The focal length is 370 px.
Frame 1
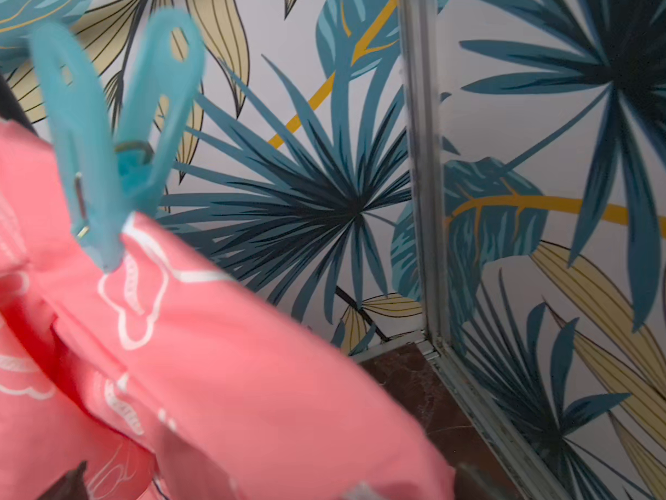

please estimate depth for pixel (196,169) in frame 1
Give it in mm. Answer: 507 millimetres
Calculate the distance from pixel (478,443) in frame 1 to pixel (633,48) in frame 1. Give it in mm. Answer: 476 millimetres
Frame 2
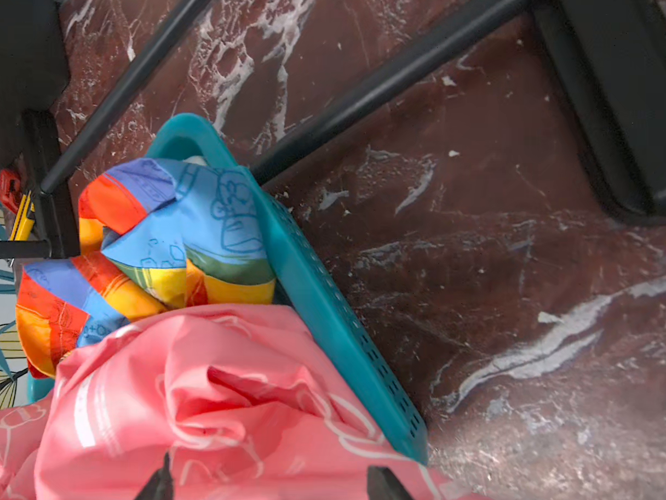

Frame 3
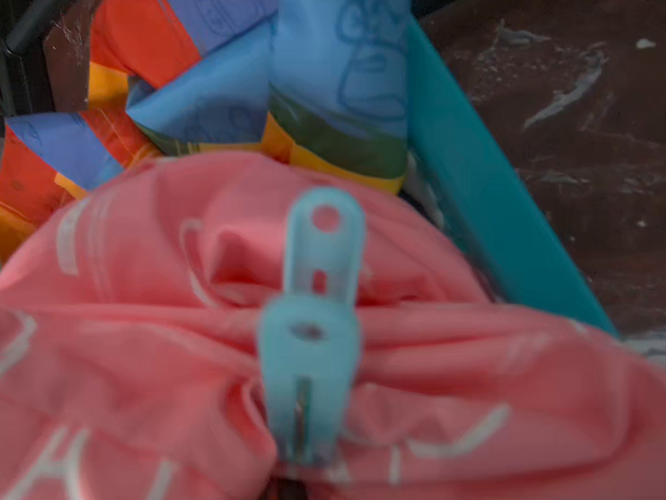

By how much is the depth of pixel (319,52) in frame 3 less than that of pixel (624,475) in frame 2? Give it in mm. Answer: 111 millimetres
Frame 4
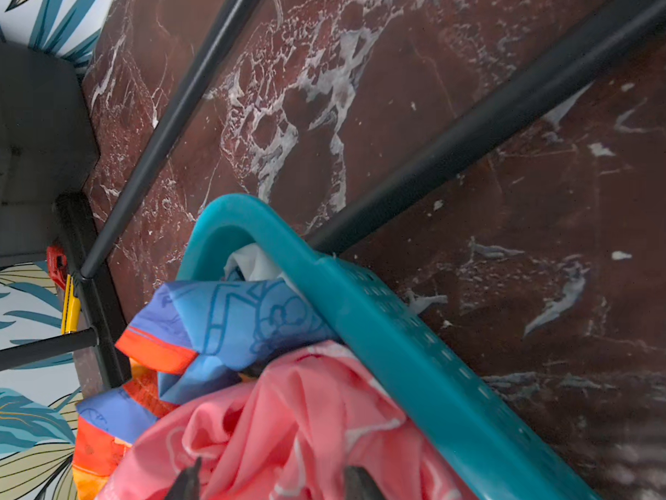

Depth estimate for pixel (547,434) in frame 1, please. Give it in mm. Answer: 546 millimetres
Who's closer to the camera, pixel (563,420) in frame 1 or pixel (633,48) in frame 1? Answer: pixel (633,48) in frame 1
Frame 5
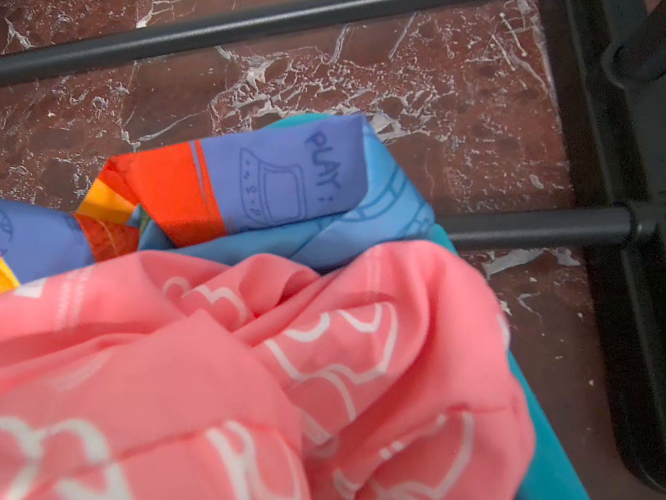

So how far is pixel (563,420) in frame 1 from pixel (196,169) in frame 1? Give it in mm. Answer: 564 millimetres
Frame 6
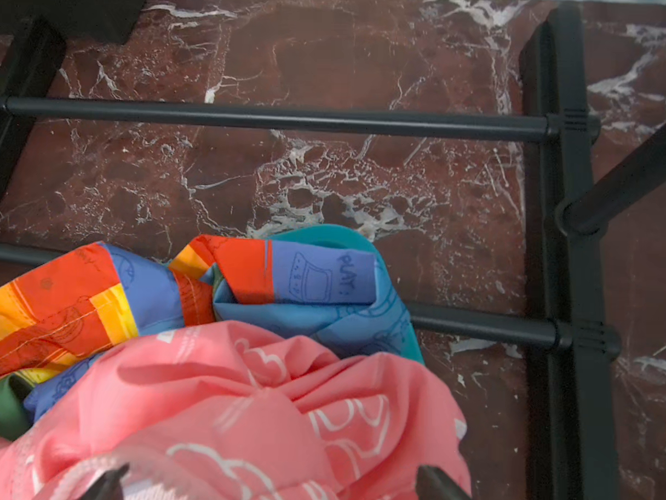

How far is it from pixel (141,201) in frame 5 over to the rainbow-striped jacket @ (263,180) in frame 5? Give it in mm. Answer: 44 millimetres
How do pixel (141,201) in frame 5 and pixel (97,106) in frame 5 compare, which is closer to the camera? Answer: pixel (141,201) in frame 5
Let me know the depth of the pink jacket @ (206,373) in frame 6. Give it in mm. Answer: 134 millimetres
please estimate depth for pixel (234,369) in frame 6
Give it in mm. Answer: 140 millimetres
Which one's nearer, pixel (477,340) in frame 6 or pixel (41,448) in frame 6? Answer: pixel (41,448) in frame 6
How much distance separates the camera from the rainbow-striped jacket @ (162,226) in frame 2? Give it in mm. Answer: 171 millimetres
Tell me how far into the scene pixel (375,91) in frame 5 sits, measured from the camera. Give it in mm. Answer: 280 millimetres
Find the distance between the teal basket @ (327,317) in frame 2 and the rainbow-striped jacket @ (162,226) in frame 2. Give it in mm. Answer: 90 millimetres
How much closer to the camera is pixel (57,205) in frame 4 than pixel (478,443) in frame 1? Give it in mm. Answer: 115 millimetres
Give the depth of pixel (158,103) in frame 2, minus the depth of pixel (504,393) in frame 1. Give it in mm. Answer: -246 millimetres
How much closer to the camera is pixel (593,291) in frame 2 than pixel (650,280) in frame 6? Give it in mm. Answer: 107 millimetres
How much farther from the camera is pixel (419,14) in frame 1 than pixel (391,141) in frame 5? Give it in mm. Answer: 218 millimetres
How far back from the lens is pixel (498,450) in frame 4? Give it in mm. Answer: 108 millimetres
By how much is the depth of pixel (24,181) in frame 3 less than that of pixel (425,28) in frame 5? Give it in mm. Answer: 127 millimetres
